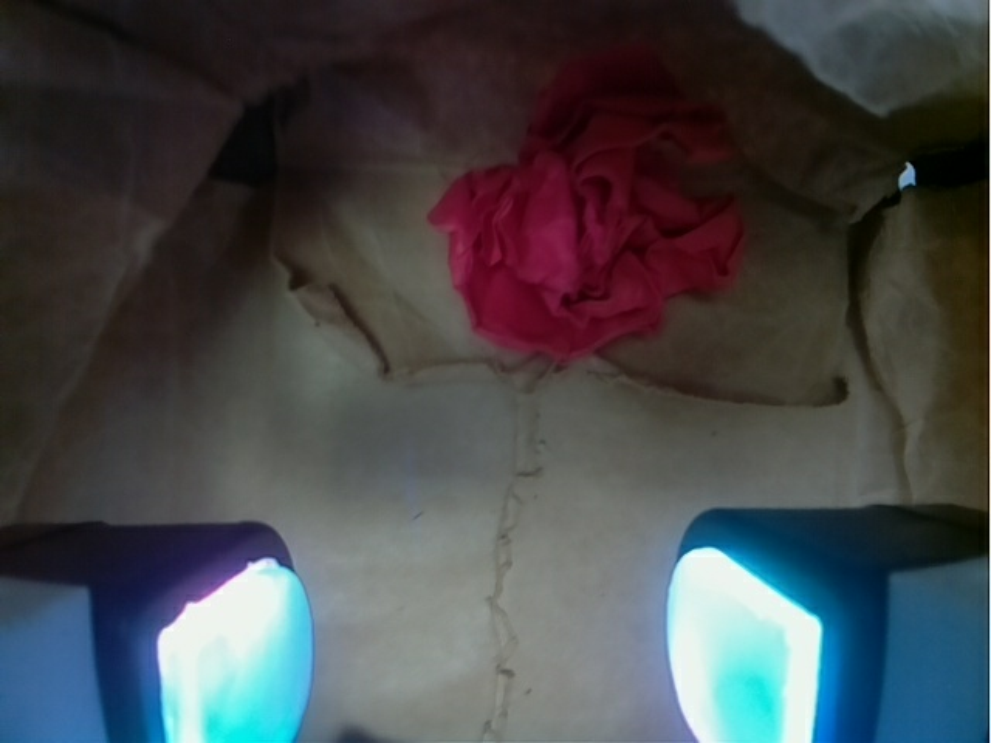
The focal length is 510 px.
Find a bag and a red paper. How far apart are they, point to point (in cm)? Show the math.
Bag: pixel (140, 308), depth ≈ 11.3 cm
Red paper: pixel (587, 249), depth ≈ 9.3 cm
Difference in the image plane ≈ 9.7 cm
Depth difference = 11.3 - 9.3 = 2.0 cm
Straight-line distance = √(difference in the image plane² + depth difference²) = √(9.7² + 2.0²) = 9.9 cm
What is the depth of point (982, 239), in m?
0.097
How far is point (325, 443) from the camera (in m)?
0.128
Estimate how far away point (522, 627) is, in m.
0.130
